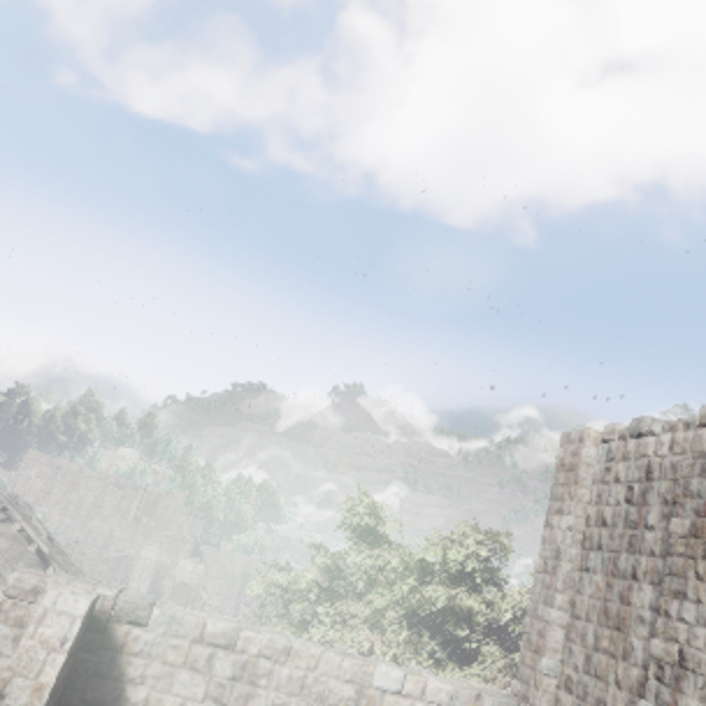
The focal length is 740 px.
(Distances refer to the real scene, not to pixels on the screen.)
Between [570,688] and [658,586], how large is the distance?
11.0 feet

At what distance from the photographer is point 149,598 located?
1482 centimetres

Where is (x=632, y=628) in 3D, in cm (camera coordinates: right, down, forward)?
(517, 505, 1339)

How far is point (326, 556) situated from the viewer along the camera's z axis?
2284 cm

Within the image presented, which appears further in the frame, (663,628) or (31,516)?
(31,516)

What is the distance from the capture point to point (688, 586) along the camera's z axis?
11666 millimetres

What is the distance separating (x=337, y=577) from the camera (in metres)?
24.1

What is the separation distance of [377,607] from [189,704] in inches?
348

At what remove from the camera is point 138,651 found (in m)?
14.3

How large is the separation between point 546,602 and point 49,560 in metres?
18.4

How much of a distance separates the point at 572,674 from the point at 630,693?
7.05ft

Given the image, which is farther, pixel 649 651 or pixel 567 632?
pixel 567 632

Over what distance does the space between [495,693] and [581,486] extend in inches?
187

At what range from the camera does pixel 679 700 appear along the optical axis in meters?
11.0

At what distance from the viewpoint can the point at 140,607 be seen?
1435 centimetres

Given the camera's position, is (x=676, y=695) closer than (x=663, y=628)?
Yes

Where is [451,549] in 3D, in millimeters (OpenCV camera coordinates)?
(3197, 6154, 23197)

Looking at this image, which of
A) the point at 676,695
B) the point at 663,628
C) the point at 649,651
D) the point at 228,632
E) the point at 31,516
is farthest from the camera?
the point at 31,516

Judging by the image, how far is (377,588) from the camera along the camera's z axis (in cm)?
2410

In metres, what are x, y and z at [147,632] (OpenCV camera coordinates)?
(-3.74, 5.23, 14.34)

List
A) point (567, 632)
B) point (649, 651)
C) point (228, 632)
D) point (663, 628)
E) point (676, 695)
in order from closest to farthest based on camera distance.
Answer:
point (676, 695) < point (663, 628) < point (649, 651) < point (228, 632) < point (567, 632)

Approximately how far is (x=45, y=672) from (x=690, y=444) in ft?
37.5

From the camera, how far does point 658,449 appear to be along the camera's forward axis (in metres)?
14.3
